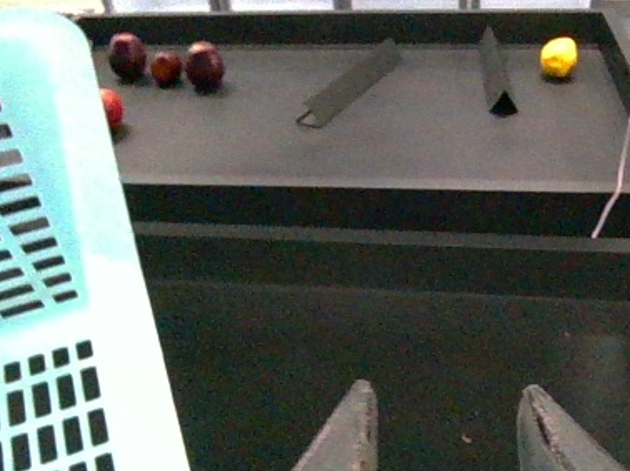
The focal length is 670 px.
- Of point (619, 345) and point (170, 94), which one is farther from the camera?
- Point (170, 94)
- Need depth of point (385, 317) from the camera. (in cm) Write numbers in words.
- Seventy-three centimetres
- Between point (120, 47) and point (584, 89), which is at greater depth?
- Point (120, 47)
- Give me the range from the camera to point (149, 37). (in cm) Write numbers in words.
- One hundred fifty-four centimetres
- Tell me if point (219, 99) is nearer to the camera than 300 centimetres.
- Yes
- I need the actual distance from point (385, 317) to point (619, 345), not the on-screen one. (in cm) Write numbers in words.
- Twenty-five centimetres
